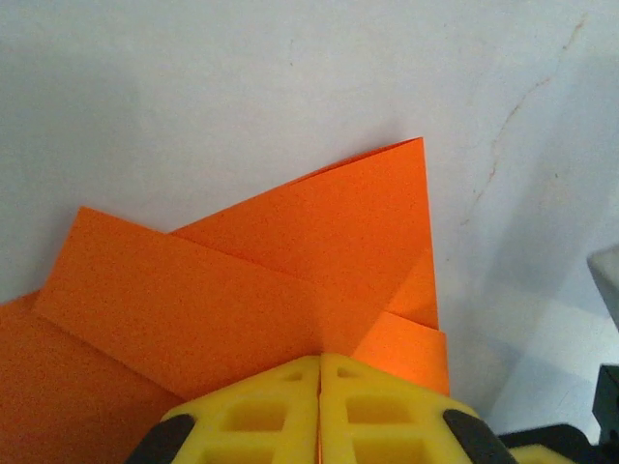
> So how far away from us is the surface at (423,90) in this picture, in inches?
That's 3.7 inches.
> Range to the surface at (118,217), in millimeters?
I'd estimate 61 millimeters.
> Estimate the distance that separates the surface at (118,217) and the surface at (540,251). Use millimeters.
approx 150 millimeters
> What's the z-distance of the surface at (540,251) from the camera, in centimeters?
It's 14.8 centimeters away.
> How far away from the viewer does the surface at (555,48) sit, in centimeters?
Approximately 12.3 centimeters.
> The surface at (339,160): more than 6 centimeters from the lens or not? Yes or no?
Yes
